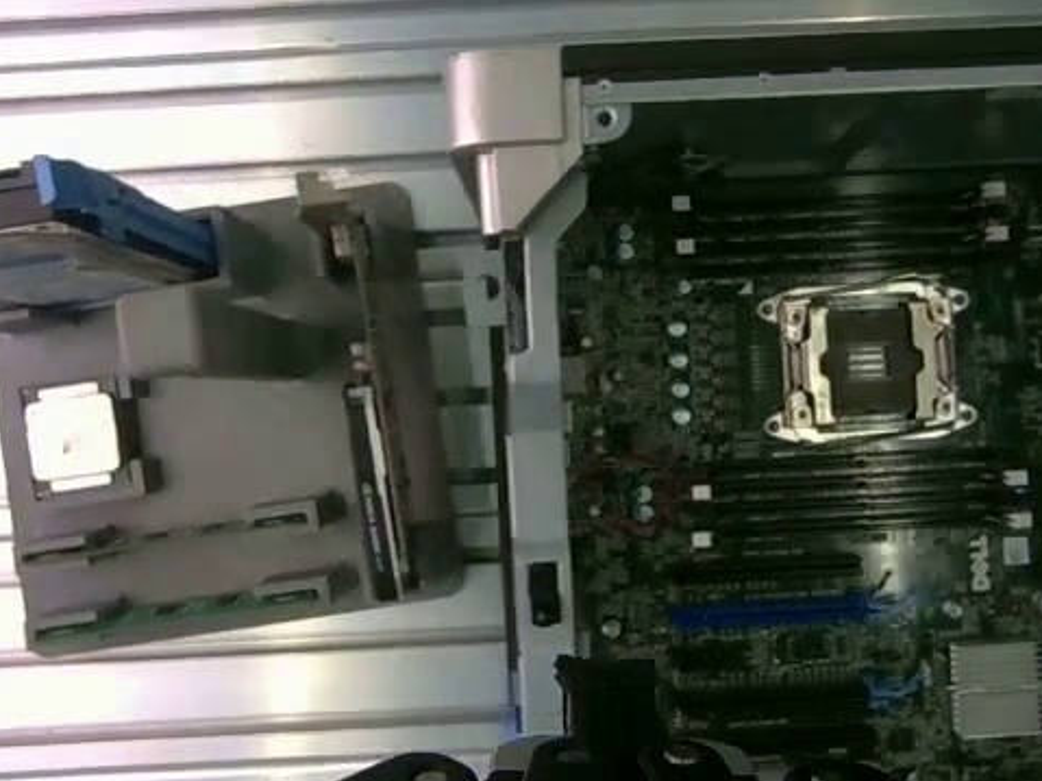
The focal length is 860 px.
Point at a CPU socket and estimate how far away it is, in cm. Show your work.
Location: (864, 346)
Edges: (784, 367), (953, 355)
Size in the image = sqrt((953 - 784)^2 + (367 - 355)^2) = 169 px
Real size ≈ 8.2 cm
Depth = focal length * real size / size in the image = 860 * 8.2 / 169 = 41.7 cm
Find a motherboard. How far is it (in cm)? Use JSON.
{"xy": [864, 416], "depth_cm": 40.9}
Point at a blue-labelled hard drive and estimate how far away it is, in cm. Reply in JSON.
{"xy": [48, 233], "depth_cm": 28.6}
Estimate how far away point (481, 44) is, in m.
0.435
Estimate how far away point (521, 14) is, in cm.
43.5
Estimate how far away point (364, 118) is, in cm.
43.4
